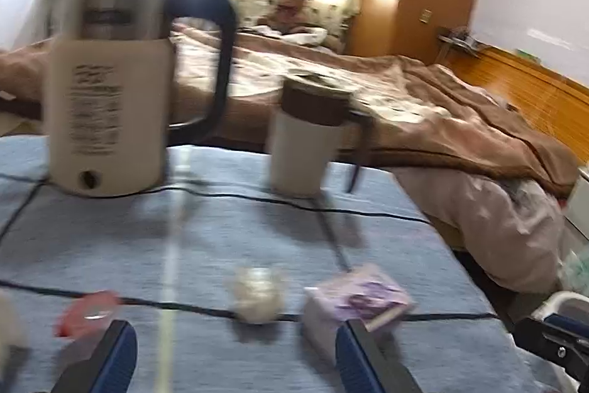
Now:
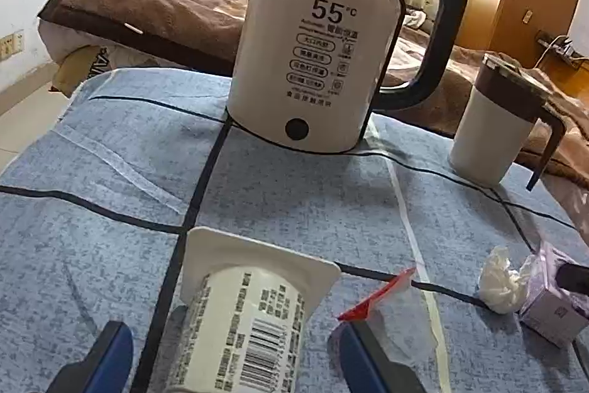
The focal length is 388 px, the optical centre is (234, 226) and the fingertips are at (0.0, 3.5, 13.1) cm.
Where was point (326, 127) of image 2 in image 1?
[116, 173]
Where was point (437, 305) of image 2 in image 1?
[174, 321]
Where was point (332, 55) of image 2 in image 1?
[101, 111]
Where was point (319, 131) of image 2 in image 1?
[110, 177]
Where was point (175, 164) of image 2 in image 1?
out of view
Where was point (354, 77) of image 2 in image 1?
[130, 124]
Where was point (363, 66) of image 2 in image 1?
[137, 113]
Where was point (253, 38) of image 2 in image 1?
[49, 107]
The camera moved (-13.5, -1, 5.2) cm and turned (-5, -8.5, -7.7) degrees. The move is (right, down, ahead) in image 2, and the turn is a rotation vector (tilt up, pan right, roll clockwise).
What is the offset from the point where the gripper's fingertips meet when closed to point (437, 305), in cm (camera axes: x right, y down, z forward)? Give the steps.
In image 1: (174, 321)
Lens distortion: too large to triangulate
Estimated depth ≈ 21.4 cm
Right of the camera ≈ 12.6 cm
Down from the camera ≈ 4.9 cm
From the fingertips = (right, down, depth) − fingertips = (12.6, 4.9, 21.4) − (0.0, 3.5, 13.1) = (12.6, 1.4, 8.3) cm
Would closing now pinch that exact spot? no
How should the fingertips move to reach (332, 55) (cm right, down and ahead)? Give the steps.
In image 1: (101, 111)
Lens distortion: too large to triangulate
Estimated depth ≈ 28.3 cm
Right of the camera ≈ 7.9 cm
Down from the camera ≈ -13.7 cm
From the fingertips = (right, down, depth) − fingertips = (7.9, -13.7, 28.3) − (0.0, 3.5, 13.1) = (7.9, -17.2, 15.2) cm
Would closing now pinch that exact spot? no
